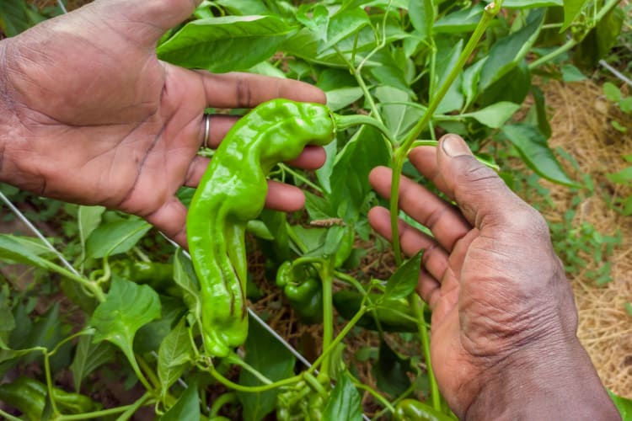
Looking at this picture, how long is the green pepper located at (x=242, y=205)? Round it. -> Roughly 0.16 metres
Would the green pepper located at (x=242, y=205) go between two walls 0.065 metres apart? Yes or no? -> Yes
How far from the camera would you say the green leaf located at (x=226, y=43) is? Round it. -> Roughly 0.50 metres
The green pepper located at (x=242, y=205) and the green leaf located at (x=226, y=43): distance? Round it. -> Roughly 0.10 metres
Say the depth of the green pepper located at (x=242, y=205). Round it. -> Roughly 0.53 metres
